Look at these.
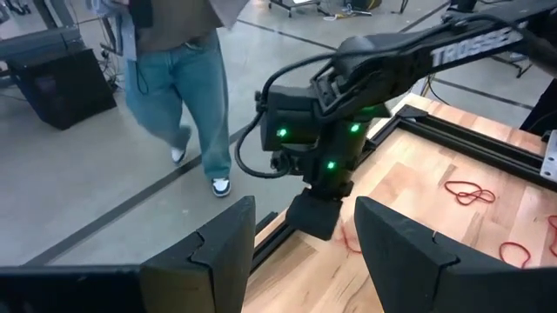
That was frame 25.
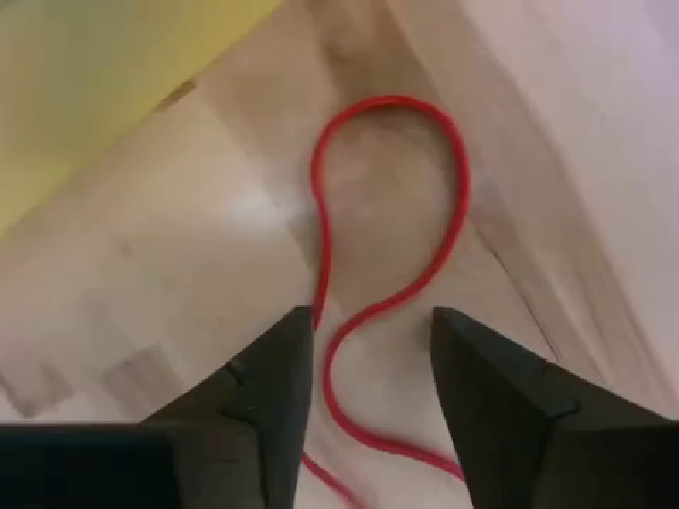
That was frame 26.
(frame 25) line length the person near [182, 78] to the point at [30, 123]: 1.88 m.
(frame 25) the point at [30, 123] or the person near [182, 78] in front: The person near [182, 78].
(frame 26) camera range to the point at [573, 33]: 0.07 m.
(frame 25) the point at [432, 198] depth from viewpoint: 0.52 m.
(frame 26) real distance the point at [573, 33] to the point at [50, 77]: 0.09 m.
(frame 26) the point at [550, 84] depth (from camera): 0.07 m.
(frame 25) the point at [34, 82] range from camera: 1.89 m.
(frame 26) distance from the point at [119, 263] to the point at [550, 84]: 0.08 m.
